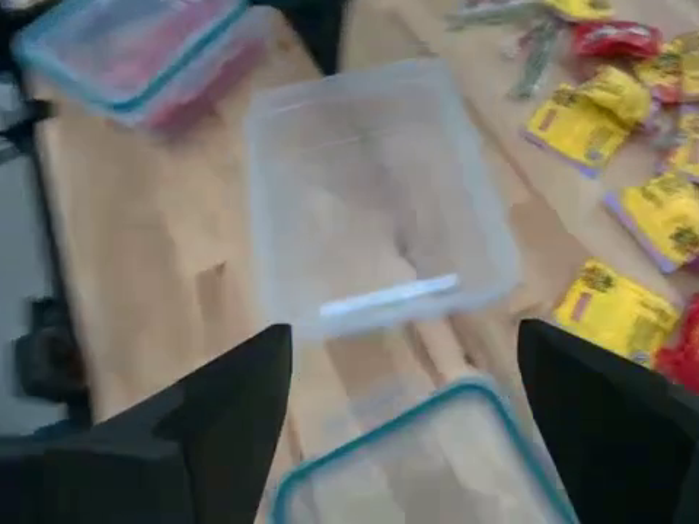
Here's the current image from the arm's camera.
1. Would you say the blue-rimmed container at column 412, row 451 sits under 0.7 m away from the camera? Reply YES or NO.
YES
2. What distance is pixel column 159, row 306 from the camera at?
0.408 m
3. How far is the blue-rimmed container at column 412, row 451 to pixel column 284, row 258?
0.188 m
4. Is the gap between the camera and pixel column 284, row 258 smaller than 0.91 m? Reply YES or NO.
YES
5. How far does pixel column 500, row 332 lie from the point of view of this shot?
0.352 m
